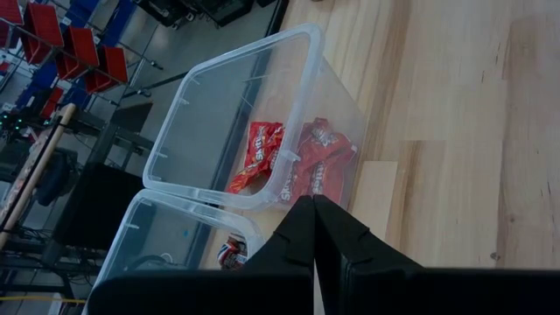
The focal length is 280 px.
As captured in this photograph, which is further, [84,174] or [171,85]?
[171,85]

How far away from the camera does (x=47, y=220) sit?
9.667 ft

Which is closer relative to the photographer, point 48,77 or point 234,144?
point 234,144

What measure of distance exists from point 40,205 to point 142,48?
2291 millimetres

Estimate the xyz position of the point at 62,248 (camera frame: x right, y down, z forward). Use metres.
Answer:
(-1.628, 0.654, 2.078)

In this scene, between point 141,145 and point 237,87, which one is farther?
point 141,145

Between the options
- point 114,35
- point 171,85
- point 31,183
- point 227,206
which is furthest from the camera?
point 114,35

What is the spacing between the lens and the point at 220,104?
47.4 cm

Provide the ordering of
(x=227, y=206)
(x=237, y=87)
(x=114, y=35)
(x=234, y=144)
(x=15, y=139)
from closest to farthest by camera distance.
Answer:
(x=227, y=206) < (x=237, y=87) < (x=234, y=144) < (x=15, y=139) < (x=114, y=35)

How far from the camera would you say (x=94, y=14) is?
3470 millimetres

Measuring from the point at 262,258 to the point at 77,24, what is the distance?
4.57m

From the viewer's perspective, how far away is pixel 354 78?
0.41 m

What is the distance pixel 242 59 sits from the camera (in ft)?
1.22

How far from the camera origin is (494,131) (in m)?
0.27

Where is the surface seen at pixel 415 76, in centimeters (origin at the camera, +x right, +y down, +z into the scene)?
(16.4, -10.2, 34.6)

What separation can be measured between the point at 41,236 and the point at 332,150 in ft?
10.31

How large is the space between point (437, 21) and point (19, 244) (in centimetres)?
313.6

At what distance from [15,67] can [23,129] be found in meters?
2.29

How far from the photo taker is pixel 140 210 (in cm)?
36.2

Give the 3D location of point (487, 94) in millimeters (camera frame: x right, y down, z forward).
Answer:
(209, -67, 284)

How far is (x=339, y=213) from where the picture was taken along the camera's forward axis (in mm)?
86

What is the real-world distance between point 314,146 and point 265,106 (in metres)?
0.26

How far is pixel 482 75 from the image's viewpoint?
294 millimetres
